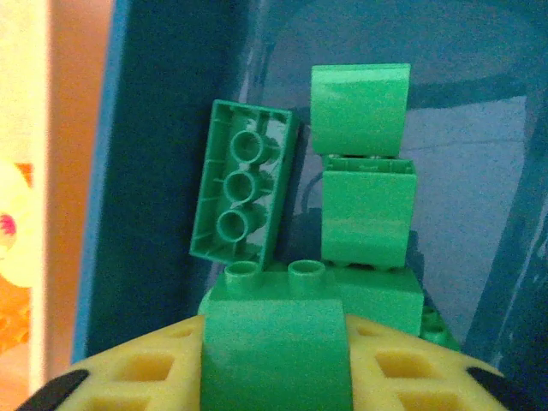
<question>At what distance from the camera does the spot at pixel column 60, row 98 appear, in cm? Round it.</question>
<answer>Looks like 11 centimetres.</answer>
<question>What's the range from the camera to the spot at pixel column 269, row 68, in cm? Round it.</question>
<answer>Around 14 centimetres.</answer>
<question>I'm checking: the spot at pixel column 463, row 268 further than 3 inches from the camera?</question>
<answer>yep</answer>
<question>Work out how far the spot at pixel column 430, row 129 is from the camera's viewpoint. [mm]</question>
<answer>I'd estimate 132 millimetres.</answer>
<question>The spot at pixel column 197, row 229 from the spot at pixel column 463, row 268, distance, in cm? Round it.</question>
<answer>It comes to 11 centimetres.</answer>
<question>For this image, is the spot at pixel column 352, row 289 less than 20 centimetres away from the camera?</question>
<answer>yep</answer>
